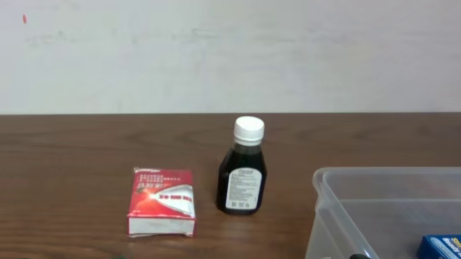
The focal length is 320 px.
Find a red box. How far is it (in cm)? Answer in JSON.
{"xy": [163, 197], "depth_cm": 34.4}
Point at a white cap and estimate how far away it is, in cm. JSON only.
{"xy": [248, 125], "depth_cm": 32.5}
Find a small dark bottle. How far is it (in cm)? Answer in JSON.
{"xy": [242, 169], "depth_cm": 34.1}
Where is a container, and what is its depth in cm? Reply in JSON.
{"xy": [385, 206], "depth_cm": 28.8}
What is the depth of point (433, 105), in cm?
65.3
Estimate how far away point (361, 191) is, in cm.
27.5
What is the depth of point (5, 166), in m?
0.444
